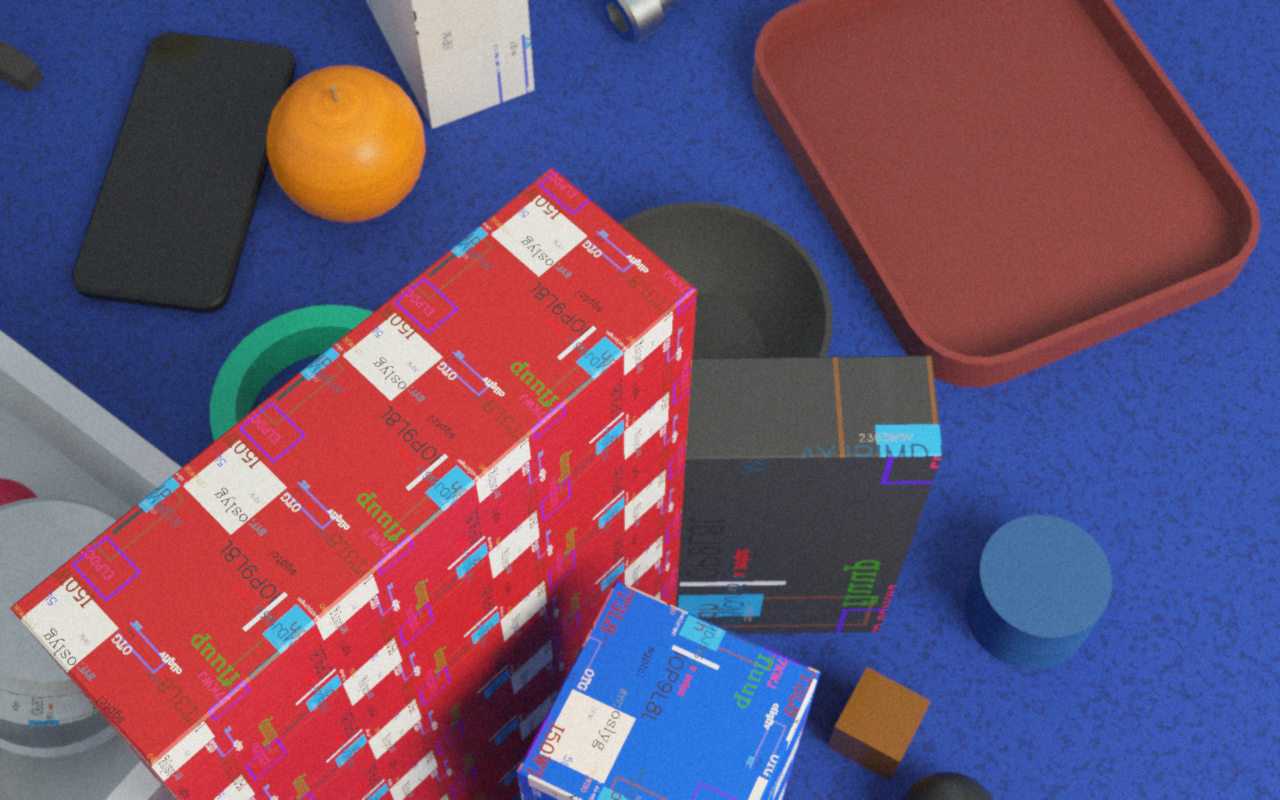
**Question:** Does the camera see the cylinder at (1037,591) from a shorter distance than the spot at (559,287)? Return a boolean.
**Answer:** false

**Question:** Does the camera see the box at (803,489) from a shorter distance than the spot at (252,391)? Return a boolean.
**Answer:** true

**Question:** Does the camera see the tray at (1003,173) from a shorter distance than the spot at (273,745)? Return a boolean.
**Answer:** false

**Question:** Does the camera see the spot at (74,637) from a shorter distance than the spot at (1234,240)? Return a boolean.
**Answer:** true

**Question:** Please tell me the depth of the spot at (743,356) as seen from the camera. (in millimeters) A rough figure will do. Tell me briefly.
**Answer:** The depth at the spot at (743,356) is 814 millimetres.

